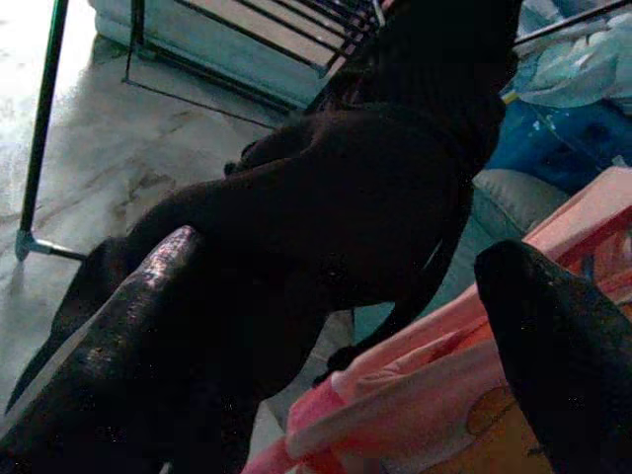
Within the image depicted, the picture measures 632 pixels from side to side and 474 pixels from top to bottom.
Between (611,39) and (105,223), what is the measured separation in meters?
0.952

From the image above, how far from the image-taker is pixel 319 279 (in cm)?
10.4

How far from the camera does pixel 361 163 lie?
11.0cm

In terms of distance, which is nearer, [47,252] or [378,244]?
[378,244]

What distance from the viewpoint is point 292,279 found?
101mm

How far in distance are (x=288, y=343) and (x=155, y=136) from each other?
1.083m

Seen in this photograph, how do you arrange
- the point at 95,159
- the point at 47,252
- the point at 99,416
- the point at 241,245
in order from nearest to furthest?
the point at 99,416 → the point at 241,245 → the point at 47,252 → the point at 95,159

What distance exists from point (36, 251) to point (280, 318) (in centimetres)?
78.8

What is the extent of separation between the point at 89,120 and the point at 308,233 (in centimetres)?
108.8

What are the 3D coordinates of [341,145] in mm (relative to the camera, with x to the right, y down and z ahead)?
(7, -24, 108)

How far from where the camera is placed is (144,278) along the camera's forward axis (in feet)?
0.226

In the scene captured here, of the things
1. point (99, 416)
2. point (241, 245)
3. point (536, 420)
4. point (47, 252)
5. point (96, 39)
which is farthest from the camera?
point (96, 39)

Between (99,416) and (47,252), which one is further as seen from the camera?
(47,252)

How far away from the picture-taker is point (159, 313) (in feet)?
0.215

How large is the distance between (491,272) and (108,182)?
38.42 inches

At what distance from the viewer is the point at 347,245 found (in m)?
0.107

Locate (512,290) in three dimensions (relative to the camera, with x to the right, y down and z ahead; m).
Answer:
(0.041, 0.012, 0.084)

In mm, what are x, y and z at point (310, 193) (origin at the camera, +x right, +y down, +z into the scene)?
(-1, -10, 103)

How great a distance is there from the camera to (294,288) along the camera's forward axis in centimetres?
10.1

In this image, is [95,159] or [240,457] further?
[95,159]

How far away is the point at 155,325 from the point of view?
64 mm

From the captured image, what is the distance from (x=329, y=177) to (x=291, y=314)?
0.037m

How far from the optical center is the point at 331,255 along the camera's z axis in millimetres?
105
